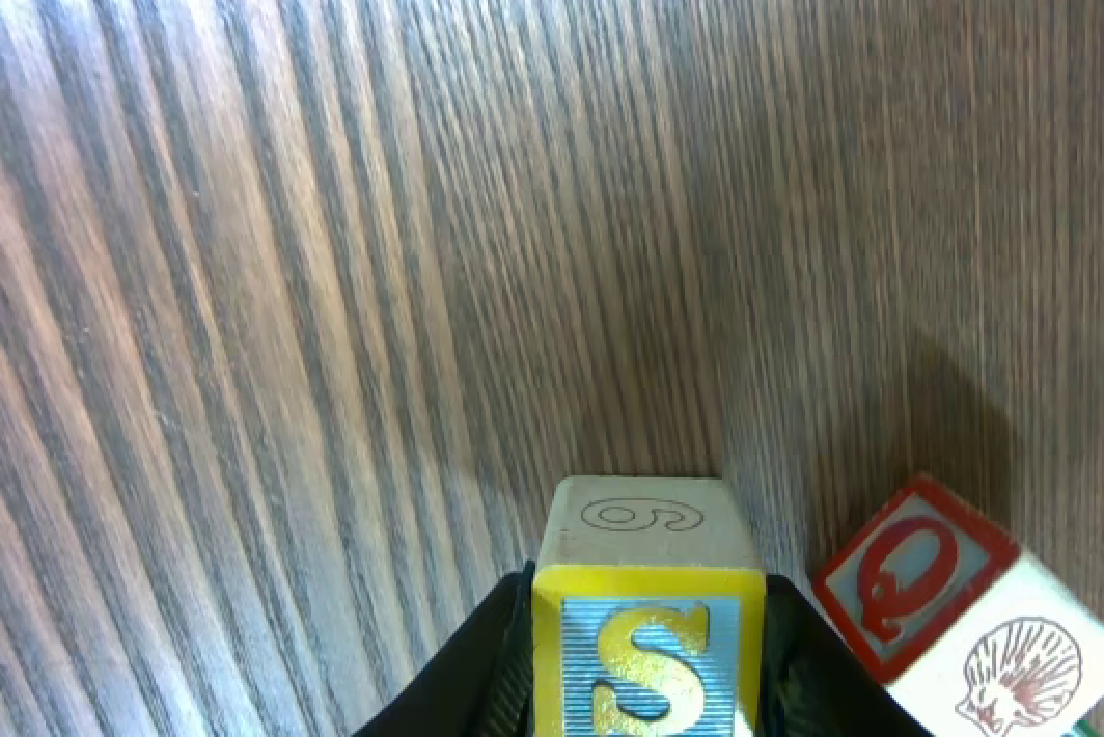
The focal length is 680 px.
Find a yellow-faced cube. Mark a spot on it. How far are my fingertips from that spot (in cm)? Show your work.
Where the fingertips would meet: pixel (648, 608), depth ≈ 9.5 cm
Yellow-faced cube: pixel (648, 588), depth ≈ 8.4 cm
Ahead = object depth - fingertip depth = 8.4 - 9.5 = -1.1 cm
Right of the fingertips ≈ 0.0 cm
Down from the fingertips ≈ -0.7 cm
Distance = √(ahead² + right² + down²) = √((-1.1)² + 0.0² + (-0.7)²) = 1.3 cm
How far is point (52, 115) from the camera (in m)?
0.089
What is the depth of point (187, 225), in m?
0.095
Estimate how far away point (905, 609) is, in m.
0.103
